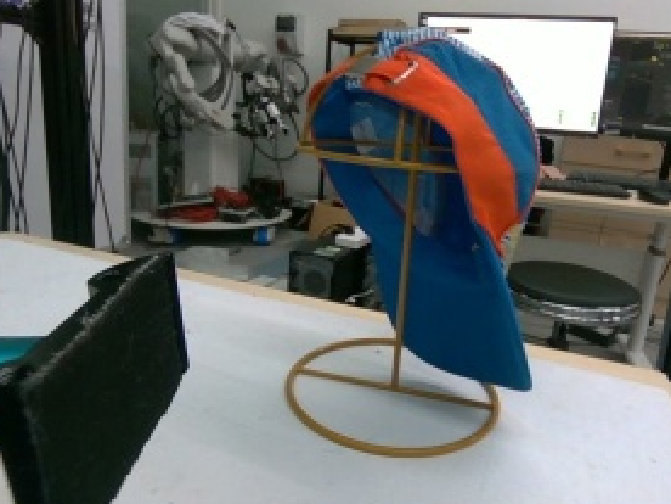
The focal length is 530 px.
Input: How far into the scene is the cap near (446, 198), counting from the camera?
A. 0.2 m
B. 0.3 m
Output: B.
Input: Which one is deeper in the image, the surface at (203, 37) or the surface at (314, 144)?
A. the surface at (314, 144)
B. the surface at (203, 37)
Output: B.
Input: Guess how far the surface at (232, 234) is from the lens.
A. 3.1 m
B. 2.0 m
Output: A.
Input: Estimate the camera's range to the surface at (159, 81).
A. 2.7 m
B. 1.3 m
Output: A.
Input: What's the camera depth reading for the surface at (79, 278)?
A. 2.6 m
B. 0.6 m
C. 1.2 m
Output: B.
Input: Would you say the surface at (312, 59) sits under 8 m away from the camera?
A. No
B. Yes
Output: B.
